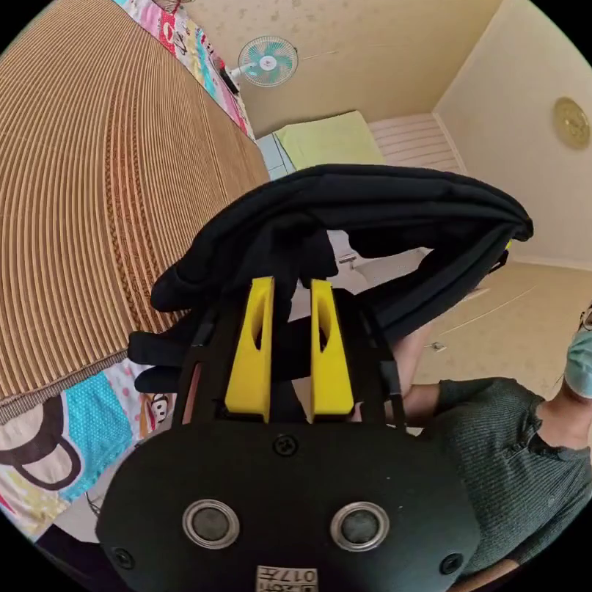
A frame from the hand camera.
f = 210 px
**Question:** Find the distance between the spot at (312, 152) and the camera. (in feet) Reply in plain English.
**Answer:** Around 7.5ft.

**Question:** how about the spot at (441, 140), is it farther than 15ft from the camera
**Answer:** no

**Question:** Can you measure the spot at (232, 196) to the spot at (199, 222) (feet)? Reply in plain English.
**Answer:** Best guess: 1.0ft.

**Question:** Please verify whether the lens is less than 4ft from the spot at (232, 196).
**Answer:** yes

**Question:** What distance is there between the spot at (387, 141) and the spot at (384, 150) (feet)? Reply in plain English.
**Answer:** Best guess: 0.6ft.

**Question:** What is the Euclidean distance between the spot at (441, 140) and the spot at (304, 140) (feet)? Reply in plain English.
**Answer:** approx 7.9ft

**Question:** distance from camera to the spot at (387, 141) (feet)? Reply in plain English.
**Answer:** Around 8.3ft.

